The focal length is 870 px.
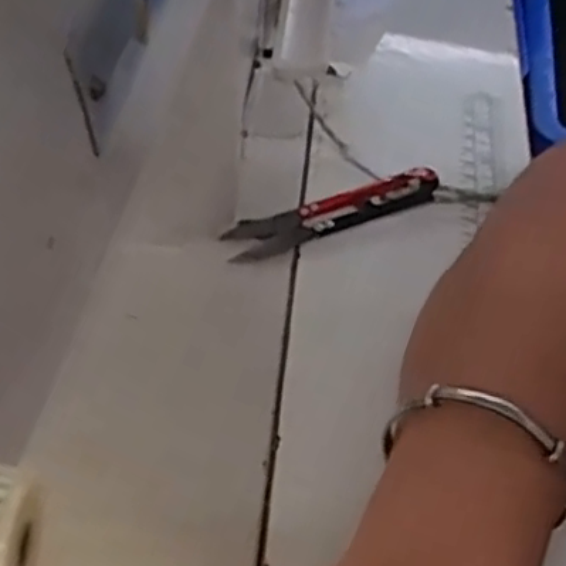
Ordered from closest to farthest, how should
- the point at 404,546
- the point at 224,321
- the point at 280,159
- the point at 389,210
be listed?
1. the point at 404,546
2. the point at 224,321
3. the point at 389,210
4. the point at 280,159

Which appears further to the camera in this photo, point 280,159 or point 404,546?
point 280,159

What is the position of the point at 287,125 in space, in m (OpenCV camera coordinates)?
(0.002, -0.079, 0.440)

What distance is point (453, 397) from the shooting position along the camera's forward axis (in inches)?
10.96

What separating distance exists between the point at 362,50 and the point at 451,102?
0.210ft

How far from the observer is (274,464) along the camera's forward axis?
0.325 metres

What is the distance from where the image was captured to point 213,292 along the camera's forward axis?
37.3 centimetres

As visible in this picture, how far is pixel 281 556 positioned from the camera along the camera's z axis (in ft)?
0.984

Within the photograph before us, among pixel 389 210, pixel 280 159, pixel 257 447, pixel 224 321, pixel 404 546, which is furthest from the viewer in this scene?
pixel 280 159

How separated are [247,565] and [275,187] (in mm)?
221

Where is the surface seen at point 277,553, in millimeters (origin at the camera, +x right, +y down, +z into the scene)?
(-2, 95, 301)

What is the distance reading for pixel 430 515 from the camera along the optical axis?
10.22 inches

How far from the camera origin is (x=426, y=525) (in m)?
0.258

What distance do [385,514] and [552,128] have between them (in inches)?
14.83

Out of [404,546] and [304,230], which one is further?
[304,230]

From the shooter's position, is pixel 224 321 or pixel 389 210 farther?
pixel 389 210

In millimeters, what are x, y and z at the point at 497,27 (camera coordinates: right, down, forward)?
(132, -157, 544)

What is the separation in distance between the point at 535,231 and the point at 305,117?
149mm

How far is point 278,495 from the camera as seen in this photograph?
0.317 metres

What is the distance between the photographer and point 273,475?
32.2 centimetres

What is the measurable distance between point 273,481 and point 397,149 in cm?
18.5

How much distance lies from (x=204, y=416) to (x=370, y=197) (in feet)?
0.481

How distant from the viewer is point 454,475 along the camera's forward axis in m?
0.265
